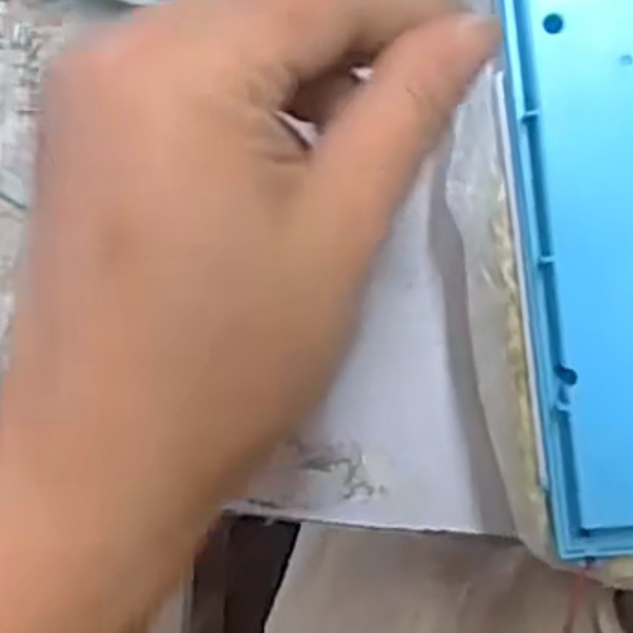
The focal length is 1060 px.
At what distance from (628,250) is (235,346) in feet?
0.33

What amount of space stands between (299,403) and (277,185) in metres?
0.04

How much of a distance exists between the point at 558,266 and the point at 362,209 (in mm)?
63

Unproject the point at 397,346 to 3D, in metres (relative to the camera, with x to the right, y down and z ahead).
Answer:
(0.024, 0.008, 0.310)

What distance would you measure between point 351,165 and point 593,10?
77 mm

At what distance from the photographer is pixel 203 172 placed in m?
0.18

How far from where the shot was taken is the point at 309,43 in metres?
0.20

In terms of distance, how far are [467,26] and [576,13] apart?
0.04 metres

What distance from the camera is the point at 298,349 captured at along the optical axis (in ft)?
0.65

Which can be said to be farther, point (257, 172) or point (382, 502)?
point (382, 502)

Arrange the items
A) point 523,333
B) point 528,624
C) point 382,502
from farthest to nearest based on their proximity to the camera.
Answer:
1. point 528,624
2. point 382,502
3. point 523,333

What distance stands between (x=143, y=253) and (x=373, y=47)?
0.06 metres

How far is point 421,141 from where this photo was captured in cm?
21.0

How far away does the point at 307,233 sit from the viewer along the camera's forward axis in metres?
0.19

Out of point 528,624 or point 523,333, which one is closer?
point 523,333

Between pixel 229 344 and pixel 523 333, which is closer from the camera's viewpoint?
pixel 229 344

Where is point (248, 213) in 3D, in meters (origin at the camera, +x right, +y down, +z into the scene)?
(-0.012, -0.018, 0.186)

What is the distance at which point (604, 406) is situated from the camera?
24.5 centimetres

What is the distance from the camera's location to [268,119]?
192 mm

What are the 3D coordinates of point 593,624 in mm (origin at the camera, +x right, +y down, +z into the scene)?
(102, 111, 402)

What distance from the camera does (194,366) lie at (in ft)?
0.62

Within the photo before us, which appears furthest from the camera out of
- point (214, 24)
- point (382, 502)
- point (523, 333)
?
point (382, 502)

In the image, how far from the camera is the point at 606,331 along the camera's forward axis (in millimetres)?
243
